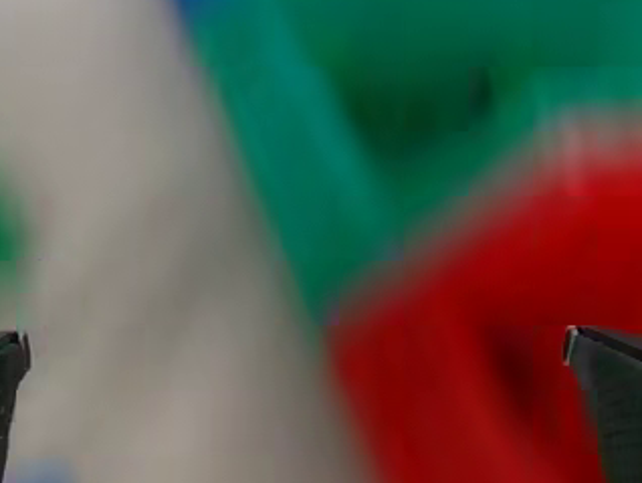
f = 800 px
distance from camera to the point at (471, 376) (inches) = 5.5
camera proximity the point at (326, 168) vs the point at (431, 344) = point at (431, 344)
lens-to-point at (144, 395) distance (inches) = 7.8
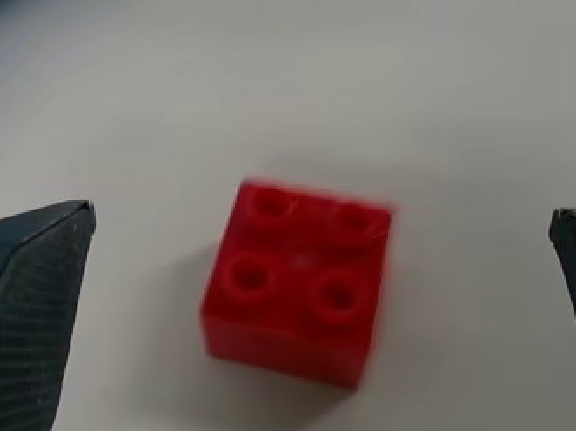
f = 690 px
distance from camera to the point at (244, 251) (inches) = 5.1
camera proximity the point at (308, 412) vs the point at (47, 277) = point at (47, 277)
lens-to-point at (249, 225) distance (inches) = 5.1
